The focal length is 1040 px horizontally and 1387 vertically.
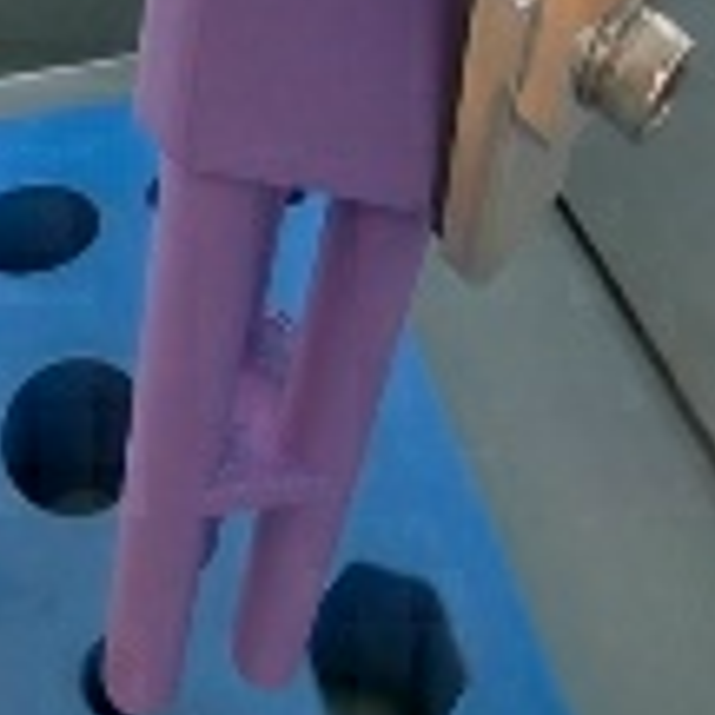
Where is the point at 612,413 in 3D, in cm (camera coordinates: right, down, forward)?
(9.5, 1.5, 39.9)

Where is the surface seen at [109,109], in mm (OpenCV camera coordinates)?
(-90, -68, 366)

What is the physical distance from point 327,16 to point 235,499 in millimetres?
73

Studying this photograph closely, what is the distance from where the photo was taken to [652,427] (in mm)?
399

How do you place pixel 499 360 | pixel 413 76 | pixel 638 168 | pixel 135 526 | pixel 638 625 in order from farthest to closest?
pixel 638 168 > pixel 499 360 > pixel 638 625 > pixel 135 526 > pixel 413 76

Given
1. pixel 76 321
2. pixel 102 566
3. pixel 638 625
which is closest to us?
pixel 102 566

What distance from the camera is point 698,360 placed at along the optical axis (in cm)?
40.1

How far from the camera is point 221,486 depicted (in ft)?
0.562

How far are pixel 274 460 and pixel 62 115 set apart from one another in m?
0.218

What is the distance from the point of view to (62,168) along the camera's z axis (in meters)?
0.346

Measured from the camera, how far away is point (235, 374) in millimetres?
160

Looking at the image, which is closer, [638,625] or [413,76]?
[413,76]

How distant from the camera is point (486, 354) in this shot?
404mm

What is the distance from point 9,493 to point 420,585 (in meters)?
0.114

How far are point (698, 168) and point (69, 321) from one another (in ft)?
0.825

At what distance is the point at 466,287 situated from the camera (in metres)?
0.421

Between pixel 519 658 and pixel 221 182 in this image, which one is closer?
pixel 221 182

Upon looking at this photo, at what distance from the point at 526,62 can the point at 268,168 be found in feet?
0.123

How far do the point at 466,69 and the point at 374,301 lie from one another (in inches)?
1.72

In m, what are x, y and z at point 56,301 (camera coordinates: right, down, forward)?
(-0.094, -0.013, 0.317)

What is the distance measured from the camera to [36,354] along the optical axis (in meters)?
0.305

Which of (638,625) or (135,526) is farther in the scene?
(638,625)

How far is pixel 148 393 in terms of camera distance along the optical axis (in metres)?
0.161
